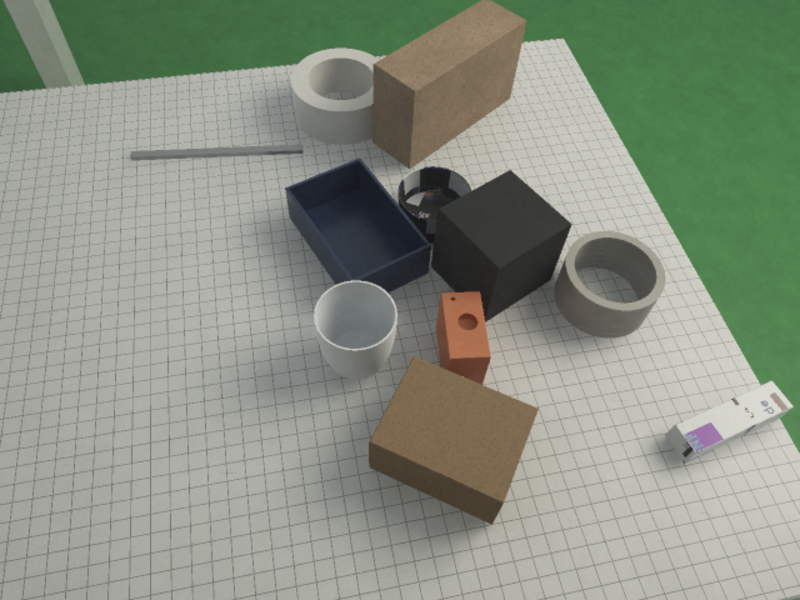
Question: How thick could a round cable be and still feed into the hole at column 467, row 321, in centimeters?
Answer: 1.7 cm

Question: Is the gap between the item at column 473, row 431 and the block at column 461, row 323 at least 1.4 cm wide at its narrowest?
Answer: no

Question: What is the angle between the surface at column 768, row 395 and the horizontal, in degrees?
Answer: 0 degrees

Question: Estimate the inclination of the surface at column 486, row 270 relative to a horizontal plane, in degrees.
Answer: 90 degrees

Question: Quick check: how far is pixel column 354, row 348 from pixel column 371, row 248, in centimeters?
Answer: 11.8 cm

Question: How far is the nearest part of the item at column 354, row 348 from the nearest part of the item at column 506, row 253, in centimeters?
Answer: 8.4 cm

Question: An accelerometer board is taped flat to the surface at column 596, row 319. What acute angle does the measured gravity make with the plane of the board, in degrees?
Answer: 0 degrees

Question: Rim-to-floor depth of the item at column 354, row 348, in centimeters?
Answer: 6.6 cm

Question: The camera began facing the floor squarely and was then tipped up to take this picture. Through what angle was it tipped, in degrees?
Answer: 34 degrees

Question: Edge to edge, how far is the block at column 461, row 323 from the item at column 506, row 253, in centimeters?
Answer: 1.1 cm

